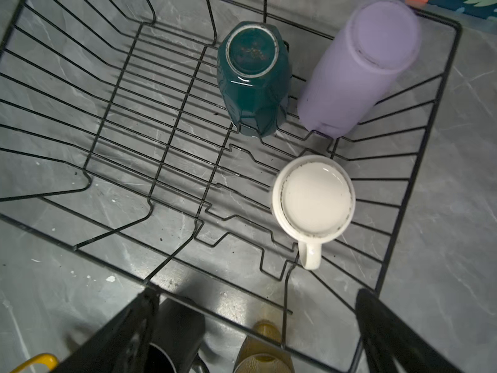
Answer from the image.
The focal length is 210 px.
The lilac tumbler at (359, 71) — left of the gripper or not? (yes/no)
No.
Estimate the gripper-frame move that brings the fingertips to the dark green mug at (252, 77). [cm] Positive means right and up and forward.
0.1, 8.0, 13.8
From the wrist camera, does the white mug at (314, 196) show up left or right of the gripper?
right
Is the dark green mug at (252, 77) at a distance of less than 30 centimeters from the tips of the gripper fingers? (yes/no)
Yes.
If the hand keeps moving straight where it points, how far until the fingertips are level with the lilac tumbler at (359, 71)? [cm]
12.4
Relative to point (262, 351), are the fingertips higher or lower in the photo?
Higher.
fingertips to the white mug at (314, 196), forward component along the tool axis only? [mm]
112
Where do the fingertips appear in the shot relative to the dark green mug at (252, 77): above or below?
Below.
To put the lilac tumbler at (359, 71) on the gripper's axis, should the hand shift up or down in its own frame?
up
